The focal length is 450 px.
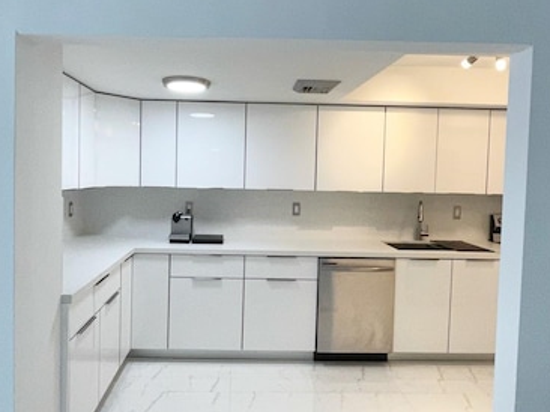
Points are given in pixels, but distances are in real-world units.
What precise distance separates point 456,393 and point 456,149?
1.84 metres

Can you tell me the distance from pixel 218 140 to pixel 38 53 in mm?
2051

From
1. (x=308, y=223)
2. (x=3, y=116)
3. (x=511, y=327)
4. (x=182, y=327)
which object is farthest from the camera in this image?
(x=308, y=223)

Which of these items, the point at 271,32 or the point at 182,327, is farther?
the point at 182,327

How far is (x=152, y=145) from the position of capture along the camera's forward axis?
362 cm

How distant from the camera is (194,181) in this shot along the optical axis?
3684 millimetres

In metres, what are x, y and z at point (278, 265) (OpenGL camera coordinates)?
(0.02, -0.45, -3.50)

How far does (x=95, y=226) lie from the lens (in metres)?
3.92

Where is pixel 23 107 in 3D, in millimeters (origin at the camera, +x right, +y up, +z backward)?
(-930, 365, -1579)

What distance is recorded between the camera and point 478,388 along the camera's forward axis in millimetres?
3340

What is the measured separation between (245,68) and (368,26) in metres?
0.99

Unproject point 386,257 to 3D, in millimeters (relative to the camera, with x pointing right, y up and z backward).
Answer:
(850, -389, -3556)

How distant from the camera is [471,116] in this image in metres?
3.77

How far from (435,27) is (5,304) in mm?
1843

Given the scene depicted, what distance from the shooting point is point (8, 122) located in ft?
4.97

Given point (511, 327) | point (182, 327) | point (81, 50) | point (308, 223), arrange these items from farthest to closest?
point (308, 223)
point (182, 327)
point (81, 50)
point (511, 327)

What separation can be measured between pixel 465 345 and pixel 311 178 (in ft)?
5.79

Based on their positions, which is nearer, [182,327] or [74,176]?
[74,176]

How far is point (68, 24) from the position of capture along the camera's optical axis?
1528 mm

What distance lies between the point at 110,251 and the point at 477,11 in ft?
8.53

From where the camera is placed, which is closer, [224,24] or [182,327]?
[224,24]

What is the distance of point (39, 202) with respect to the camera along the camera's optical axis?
5.73ft

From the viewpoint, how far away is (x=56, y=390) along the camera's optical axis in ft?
6.59
